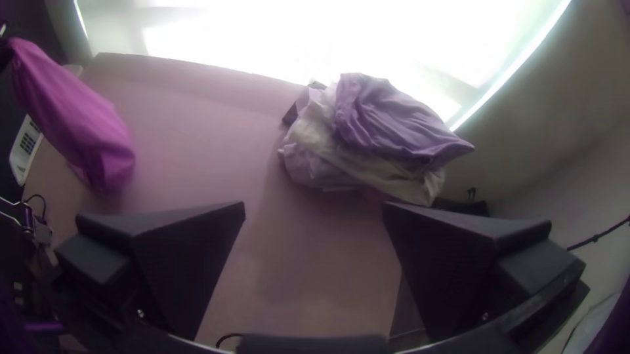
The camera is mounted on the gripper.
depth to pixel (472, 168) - 38.8 in
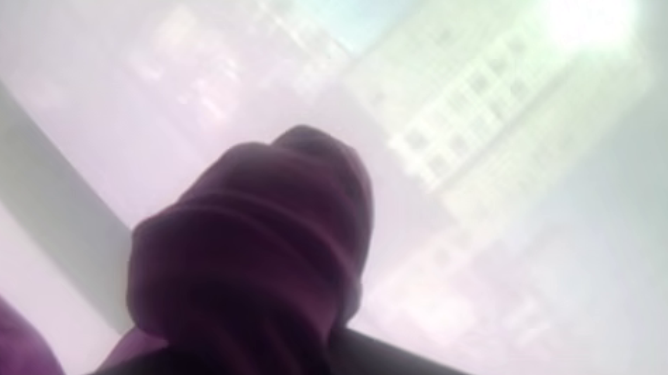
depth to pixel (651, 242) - 14.7 in
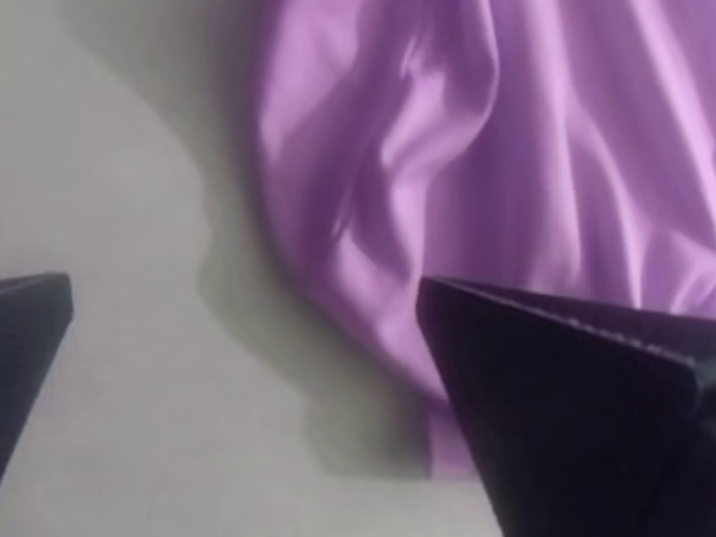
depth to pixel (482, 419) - 3.7 in
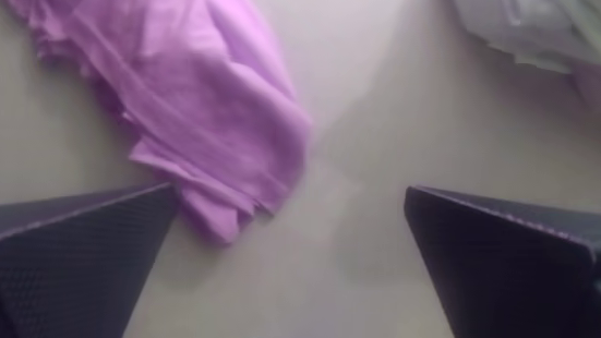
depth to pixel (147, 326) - 13.2 in
